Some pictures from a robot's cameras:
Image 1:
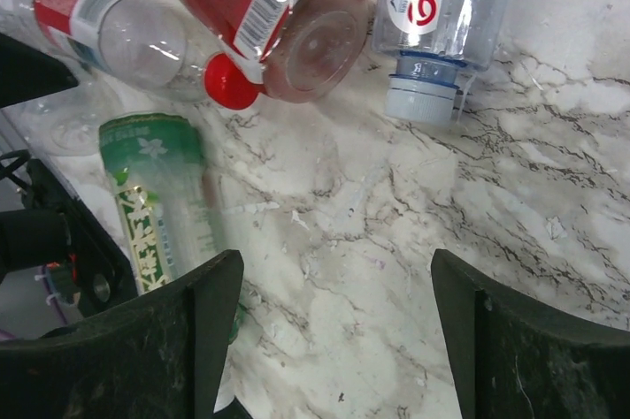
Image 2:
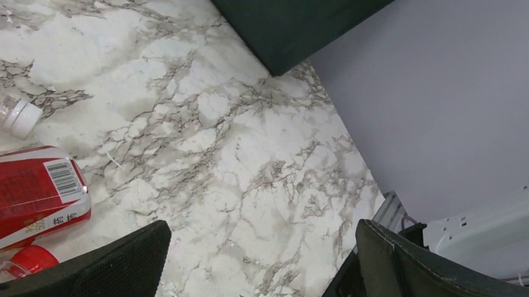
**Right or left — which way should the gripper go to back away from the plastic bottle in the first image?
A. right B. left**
B.

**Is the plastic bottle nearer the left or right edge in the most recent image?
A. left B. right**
A.

